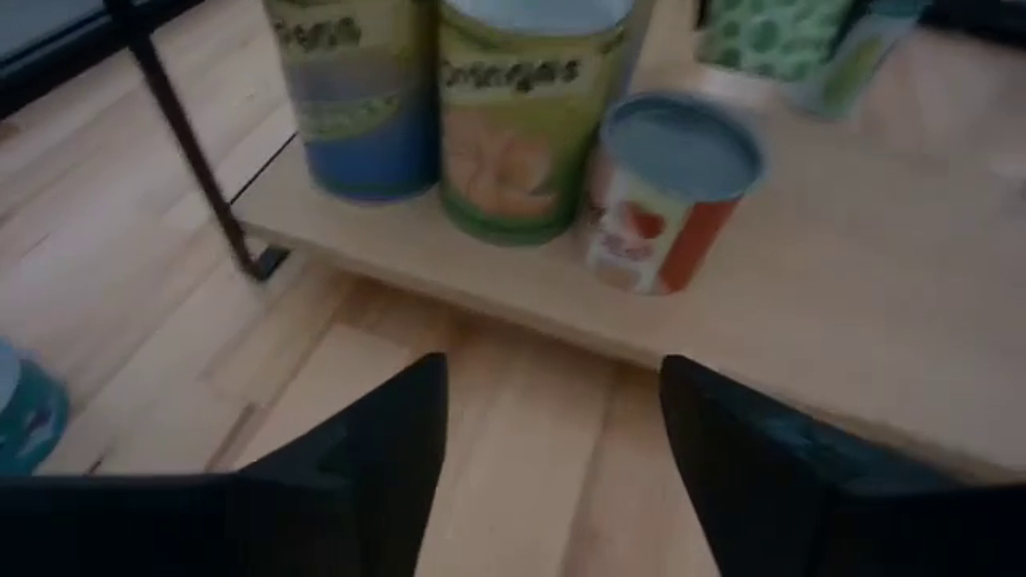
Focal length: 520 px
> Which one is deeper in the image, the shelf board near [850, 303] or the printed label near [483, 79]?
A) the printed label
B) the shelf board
B
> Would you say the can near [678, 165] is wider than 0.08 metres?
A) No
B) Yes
A
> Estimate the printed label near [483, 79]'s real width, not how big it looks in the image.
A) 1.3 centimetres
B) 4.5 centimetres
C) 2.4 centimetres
A
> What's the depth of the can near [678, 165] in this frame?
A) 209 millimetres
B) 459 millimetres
A
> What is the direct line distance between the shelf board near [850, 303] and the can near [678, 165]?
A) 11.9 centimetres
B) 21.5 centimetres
A
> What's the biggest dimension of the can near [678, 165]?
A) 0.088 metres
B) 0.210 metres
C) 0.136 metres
A
